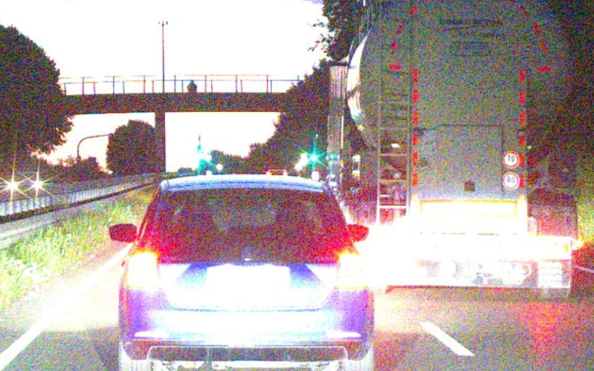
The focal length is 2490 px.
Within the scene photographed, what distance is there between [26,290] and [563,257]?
6.20 m

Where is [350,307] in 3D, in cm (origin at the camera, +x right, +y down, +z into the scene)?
(32, 73, 1504)

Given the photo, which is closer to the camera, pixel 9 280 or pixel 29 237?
pixel 9 280

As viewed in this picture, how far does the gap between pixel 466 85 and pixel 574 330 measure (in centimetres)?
540

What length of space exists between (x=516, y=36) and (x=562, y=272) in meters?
2.67

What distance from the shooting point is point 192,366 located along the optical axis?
589 inches

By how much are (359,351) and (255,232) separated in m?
0.98

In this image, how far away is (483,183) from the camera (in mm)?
27558

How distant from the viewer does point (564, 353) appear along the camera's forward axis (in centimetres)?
2023

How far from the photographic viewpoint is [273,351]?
14911 millimetres

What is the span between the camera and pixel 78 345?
20.4 meters

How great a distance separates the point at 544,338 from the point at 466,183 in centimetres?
576

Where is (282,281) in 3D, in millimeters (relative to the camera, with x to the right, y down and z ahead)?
(-91, 575, 15041)

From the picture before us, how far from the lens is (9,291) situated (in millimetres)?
23660

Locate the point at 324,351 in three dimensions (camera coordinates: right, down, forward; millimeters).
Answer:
(170, 992, 14929)

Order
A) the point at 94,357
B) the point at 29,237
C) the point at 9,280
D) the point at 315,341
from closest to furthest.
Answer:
the point at 315,341 < the point at 94,357 < the point at 9,280 < the point at 29,237

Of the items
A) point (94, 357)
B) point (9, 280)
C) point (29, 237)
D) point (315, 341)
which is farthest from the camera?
point (29, 237)

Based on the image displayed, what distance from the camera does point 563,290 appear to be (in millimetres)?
27585

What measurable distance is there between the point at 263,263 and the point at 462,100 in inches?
513

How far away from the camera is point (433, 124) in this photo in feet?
90.8

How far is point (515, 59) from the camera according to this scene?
1096 inches

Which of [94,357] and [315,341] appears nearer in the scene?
[315,341]

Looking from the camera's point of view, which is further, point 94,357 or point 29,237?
point 29,237
